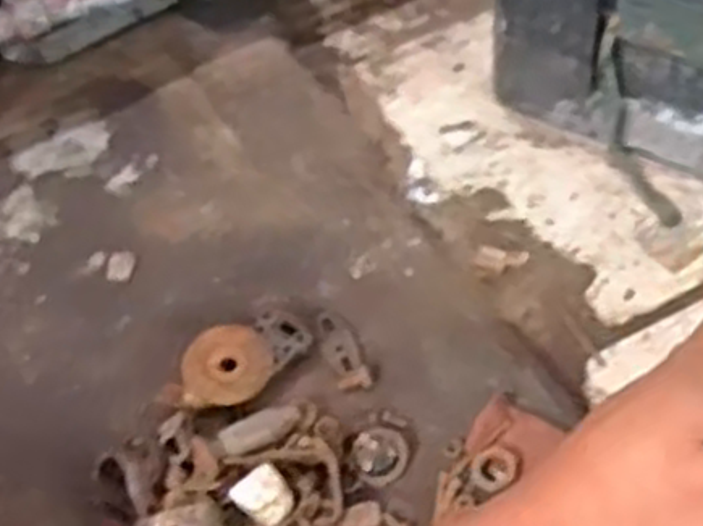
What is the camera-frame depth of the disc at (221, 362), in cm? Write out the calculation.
Opposite edges: (178, 370), (276, 370)
Real size across the view ≈ 7.9 cm
Size in the image = 276 − 178 = 98 px
Focal length ≈ 1150 px
Depth = focal length × real size ÷ size in the image = 1150 × 7.9 ÷ 98 = 92.7 cm
